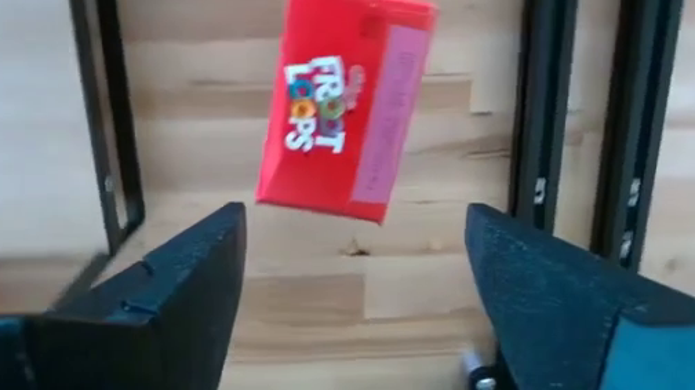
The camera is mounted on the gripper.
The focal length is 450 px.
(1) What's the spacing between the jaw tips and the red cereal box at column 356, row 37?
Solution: Roughly 53 mm
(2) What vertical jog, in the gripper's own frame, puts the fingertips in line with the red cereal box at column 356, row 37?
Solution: 40 mm up
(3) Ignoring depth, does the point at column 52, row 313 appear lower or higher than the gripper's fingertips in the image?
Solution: Lower
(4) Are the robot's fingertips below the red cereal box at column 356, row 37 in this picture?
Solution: Yes
